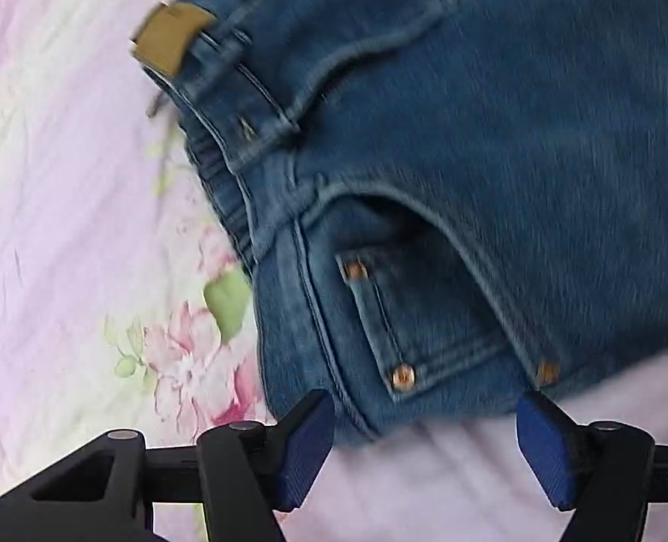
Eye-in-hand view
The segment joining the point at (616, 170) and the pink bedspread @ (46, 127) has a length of 0.456 metres.
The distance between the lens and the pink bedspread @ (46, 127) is 0.439 metres.
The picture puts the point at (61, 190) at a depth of 0.393 metres.
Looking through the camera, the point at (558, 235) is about 0.185 metres away.
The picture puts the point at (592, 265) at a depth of 0.177 metres.
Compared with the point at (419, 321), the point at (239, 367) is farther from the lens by 0.050 metres.
